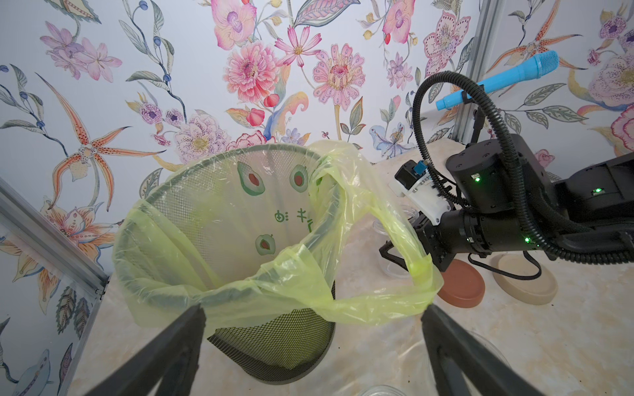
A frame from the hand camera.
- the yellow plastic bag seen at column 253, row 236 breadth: 281 mm
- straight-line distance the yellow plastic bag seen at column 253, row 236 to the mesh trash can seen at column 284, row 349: 171 mm
